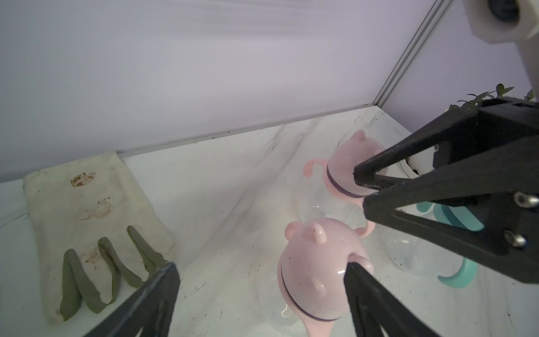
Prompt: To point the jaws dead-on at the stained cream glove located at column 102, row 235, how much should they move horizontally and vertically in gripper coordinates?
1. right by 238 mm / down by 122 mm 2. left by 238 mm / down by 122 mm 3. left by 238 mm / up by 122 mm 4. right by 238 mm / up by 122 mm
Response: 2. left by 238 mm / down by 122 mm

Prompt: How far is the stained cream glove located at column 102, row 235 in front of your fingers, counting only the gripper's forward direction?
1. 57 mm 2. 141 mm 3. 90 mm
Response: 2. 141 mm

